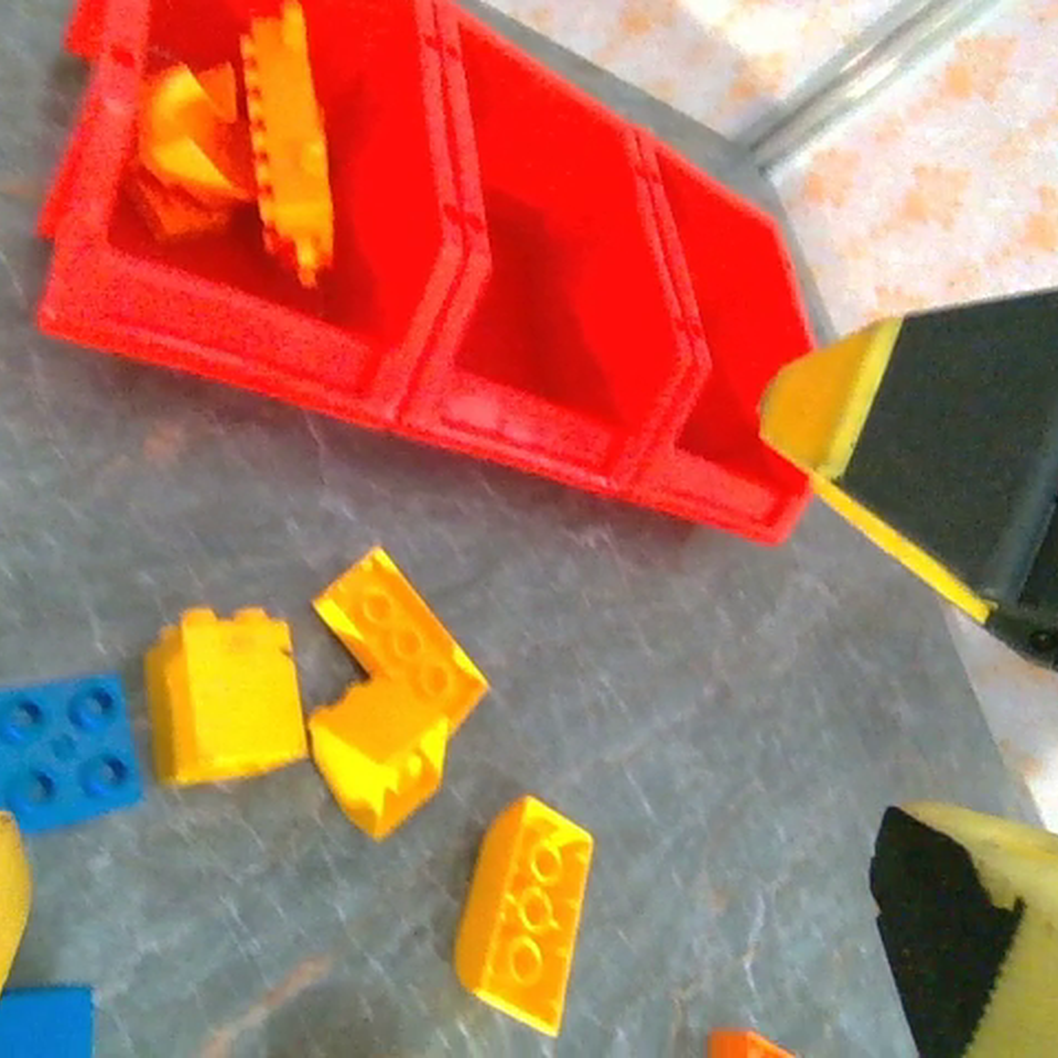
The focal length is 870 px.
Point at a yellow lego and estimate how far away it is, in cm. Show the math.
Position in the image: (519, 931)
Edges: (504, 1010), (542, 804)
Size in the image = √((542 − 504)² + (1010 − 804)²) = 209 px
True size ≈ 6.4 cm
Distance = focal length × true size / size in the image = 870 × 6.4 / 209 = 26.6 cm
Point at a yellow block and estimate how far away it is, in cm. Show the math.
Position in the image: (371, 607)
Edges: (345, 576), (466, 716)
Size in the image = √((466 − 345)² + (716 − 576)²) = 185 px
True size ≈ 6.4 cm
Distance = focal length × true size / size in the image = 870 × 6.4 / 185 = 30.1 cm
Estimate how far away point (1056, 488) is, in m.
0.152
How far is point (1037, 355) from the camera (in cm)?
15.5
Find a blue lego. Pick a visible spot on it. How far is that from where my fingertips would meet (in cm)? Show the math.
Where the fingertips would meet: at (443, 852), depth ≈ 9.4 cm
Blue lego: at (42, 754), depth ≈ 19.1 cm
Ahead = object depth − fingertip depth = 19.1 − 9.4 = 9.7 cm
Right of the fingertips ≈ -8.7 cm
Down from the fingertips ≈ 1.5 cm
Distance = √(ahead² + right² + down²) = √(9.7² + (-8.7)² + 1.5²) = 13.1 cm
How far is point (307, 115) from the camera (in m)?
0.306
